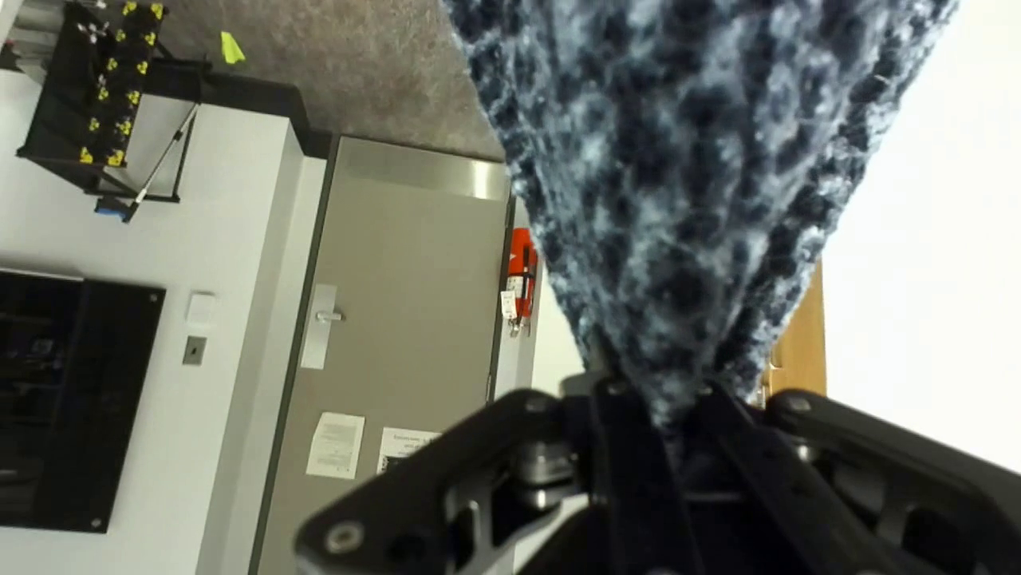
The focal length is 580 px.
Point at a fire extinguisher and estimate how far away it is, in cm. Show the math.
Pixel: (515, 296)
Edge pixels: (513, 336), (524, 227)
Apparent size = √((524 - 513)² + (336 - 227)²) = 110 px
True size ≈ 48.4 cm
Depth = focal length · true size / apparent size = 580 · 48.4 / 110 = 255.2 cm
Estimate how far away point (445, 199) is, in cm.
275.1
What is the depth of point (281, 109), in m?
2.485
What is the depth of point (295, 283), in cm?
251.9
